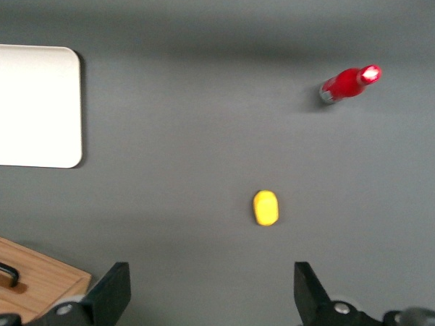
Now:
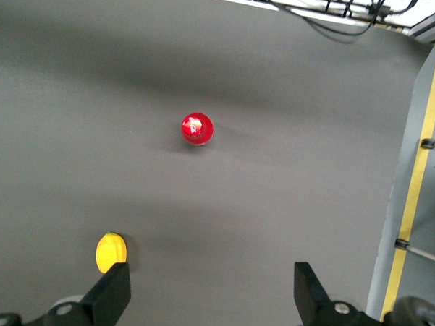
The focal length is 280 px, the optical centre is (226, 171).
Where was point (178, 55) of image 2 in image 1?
[306, 24]
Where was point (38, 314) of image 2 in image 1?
[204, 268]
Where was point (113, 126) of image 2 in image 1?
[254, 96]
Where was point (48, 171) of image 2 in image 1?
[201, 143]
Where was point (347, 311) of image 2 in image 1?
on the gripper
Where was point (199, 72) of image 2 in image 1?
[326, 37]
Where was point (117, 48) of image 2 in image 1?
[252, 25]
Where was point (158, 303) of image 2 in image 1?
[305, 248]
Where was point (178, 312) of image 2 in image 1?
[323, 254]
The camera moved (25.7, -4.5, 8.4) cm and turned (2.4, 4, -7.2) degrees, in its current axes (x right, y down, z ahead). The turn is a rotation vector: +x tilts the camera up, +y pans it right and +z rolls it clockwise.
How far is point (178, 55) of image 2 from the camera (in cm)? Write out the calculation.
Match in image 1: (306, 24)
Lens distortion: small
With the camera's turn undone = (306, 24) rotated by (-2.4, -4, 7.2) degrees = (300, 51)
Disparity in x = 300 - 178 = 122 px
Pixels from centre = 300 - 226 = 74 px
Depth = (focal length * move right - pixels from centre * move ahead) / disparity = (280 * 25.7 - 74 * 8.4) / 122 = (7196 - 621.6) / 122 = 6574.4 / 122 = 53.9 cm
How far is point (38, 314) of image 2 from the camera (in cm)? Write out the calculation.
Match in image 1: (204, 268)
Lens distortion: small
With the camera's turn undone = (204, 268) rotated by (-2.4, -4, 7.2) degrees = (171, 277)
Disparity in x = 171 - 38 = 133 px
Pixels from centre = 171 - 226 = -55 px
Depth = (focal length * move right - pixels from centre * move ahead) / disparity = (280 * 25.7 - (-55) * 8.4) / 133 = (7196 - (-462)) / 133 = 7658 / 133 = 57.6 cm
